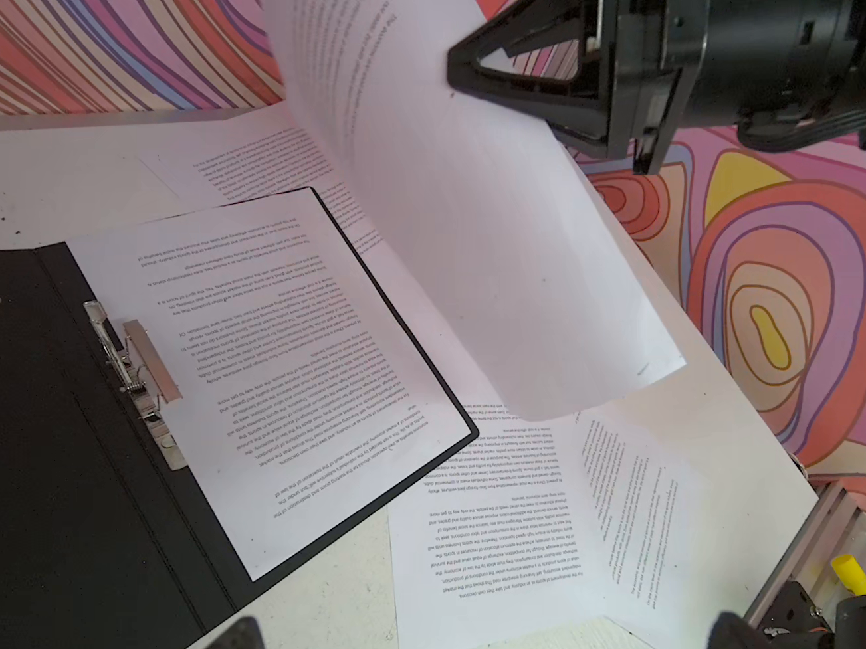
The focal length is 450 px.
**Question:** Hooking the black-lined folder and towing it leftward across the picture would take it which way, toward the centre or away from the centre?
[A] toward the centre
[B] away from the centre
**Answer:** B

**Question:** On which side of the black-lined folder, left or right as the camera sees it, should a brace go so it doesn't tip when the gripper pulls it sideways?
[A] right
[B] left
**Answer:** A

